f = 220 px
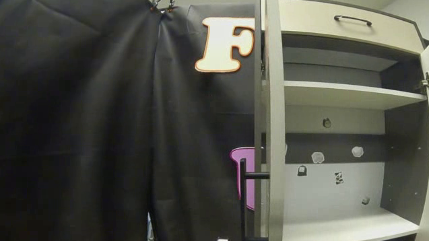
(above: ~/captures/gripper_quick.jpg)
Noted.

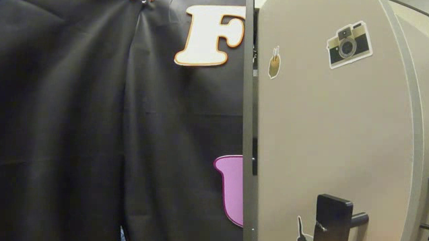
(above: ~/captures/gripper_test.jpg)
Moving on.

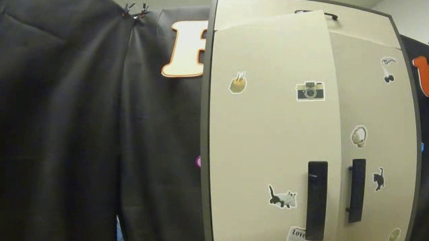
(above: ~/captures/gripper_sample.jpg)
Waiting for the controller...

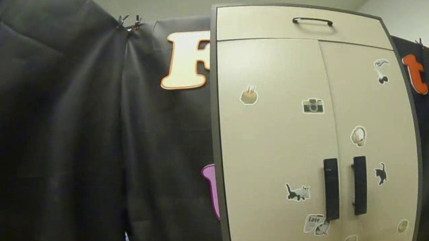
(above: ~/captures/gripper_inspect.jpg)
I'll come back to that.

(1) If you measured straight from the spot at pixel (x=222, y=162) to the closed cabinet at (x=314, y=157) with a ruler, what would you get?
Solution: 18.5 cm
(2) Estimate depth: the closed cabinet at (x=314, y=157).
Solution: 38.7 cm
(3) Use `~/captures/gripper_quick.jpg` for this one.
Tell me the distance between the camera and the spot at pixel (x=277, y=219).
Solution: 19.7 cm
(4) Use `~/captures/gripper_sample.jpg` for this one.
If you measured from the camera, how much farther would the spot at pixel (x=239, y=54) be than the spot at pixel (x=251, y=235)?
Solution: 7.2 cm
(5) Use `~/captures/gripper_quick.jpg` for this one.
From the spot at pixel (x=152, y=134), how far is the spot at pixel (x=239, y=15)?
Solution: 66.1 cm
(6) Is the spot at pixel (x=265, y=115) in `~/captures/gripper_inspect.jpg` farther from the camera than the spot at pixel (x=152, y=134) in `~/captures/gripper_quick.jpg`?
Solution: no
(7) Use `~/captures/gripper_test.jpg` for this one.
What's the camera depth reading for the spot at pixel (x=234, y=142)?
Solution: 67.9 cm
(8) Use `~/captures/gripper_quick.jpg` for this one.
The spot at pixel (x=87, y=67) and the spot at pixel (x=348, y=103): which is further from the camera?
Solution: the spot at pixel (x=348, y=103)
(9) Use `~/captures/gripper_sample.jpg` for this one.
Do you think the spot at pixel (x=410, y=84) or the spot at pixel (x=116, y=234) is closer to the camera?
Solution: the spot at pixel (x=410, y=84)
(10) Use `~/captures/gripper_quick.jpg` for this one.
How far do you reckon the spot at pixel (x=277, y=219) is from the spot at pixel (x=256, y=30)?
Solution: 47.9 cm
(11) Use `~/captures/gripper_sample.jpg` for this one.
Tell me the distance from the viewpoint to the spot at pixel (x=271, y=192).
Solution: 35.0 cm
